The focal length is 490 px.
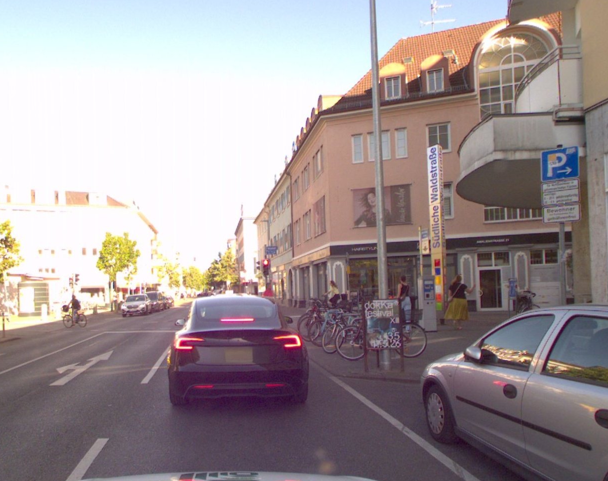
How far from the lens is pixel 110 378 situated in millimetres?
8011

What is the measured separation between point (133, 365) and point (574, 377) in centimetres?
817

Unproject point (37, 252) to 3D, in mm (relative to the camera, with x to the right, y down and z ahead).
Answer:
(-43679, 1742, 72715)

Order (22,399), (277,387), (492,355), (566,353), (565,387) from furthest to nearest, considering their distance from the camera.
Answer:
(22,399)
(277,387)
(492,355)
(566,353)
(565,387)

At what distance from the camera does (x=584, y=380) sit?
3.18 metres

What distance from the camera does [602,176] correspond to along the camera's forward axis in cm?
953

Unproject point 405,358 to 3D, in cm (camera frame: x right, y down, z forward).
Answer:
(190, 234, 1000)

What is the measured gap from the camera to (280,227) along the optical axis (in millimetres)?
47324

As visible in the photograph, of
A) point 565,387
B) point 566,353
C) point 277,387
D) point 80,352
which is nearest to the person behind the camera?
point 565,387

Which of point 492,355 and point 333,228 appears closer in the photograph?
point 492,355

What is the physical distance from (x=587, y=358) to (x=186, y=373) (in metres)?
3.94

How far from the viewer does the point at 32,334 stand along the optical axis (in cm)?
1895

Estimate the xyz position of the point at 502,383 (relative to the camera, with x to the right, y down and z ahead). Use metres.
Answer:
(1.42, 1.06, 3.88)

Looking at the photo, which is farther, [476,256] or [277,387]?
[476,256]

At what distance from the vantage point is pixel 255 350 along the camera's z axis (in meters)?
5.74

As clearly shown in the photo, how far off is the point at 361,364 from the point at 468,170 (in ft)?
14.6

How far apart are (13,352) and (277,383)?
1075cm

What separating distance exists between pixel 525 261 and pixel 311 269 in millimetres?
12272

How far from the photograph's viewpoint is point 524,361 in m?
3.74

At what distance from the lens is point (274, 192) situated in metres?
48.4

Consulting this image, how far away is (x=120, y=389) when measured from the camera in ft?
22.9

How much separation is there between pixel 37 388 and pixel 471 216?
23910 mm
